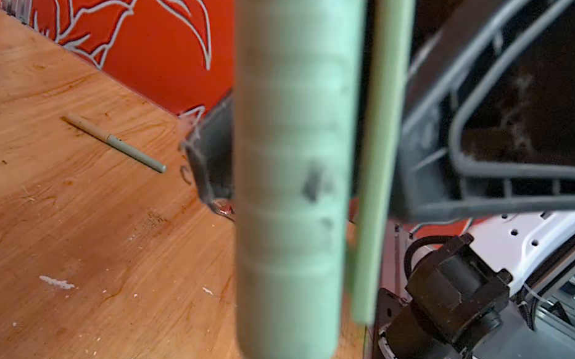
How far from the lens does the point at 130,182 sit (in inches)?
19.49

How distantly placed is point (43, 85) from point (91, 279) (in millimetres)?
334

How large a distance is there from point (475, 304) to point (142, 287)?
1.020ft

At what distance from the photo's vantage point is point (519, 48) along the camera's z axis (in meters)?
0.080

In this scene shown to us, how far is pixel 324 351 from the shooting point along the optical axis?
0.051m

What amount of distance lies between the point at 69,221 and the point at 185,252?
120 millimetres

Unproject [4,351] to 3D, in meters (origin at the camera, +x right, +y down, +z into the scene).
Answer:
(-0.204, 0.116, 0.277)

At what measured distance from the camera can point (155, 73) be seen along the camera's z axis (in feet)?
2.486

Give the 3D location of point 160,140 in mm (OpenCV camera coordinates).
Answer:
(-185, -50, 605)

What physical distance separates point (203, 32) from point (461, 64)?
0.699 m

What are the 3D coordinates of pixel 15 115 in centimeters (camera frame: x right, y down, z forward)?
(-32.7, -7.0, 49.1)

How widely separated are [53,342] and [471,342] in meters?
0.367

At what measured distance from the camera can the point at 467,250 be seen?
0.416m

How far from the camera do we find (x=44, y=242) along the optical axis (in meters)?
0.367

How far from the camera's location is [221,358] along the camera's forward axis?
360 mm

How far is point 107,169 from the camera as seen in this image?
0.496 meters

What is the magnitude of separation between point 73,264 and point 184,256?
113mm

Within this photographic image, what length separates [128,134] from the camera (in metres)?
0.575
